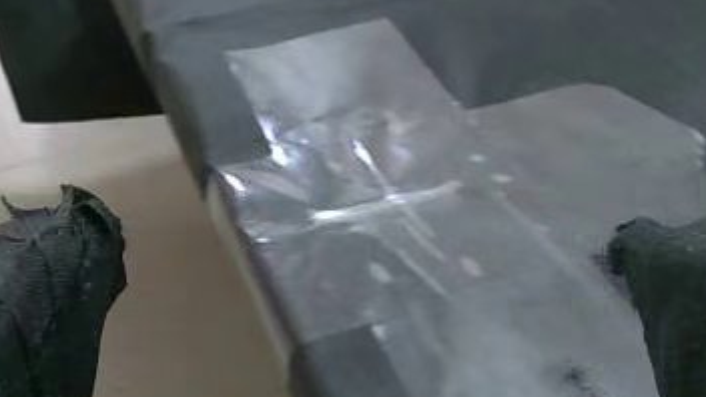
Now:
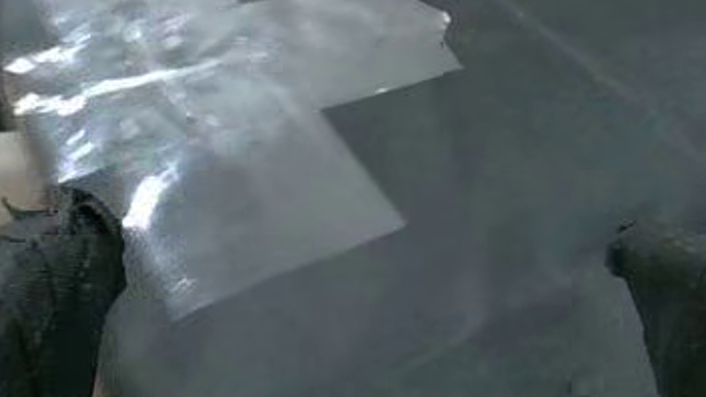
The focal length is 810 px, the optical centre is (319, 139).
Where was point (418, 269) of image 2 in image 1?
out of view
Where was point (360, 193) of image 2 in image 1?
hidden
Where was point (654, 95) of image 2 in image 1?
out of view
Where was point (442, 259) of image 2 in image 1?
out of view
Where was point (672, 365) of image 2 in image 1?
on the gripper
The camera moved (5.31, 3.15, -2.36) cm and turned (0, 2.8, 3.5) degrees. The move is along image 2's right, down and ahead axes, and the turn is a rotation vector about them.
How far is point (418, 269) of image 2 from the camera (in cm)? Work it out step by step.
Same point in image 1: out of view, so can't triangulate
Depth by eye ~ 17.0 cm
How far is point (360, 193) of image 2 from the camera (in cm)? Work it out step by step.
Same point in image 1: hidden, so can't triangulate
Depth by eye ~ 18.7 cm
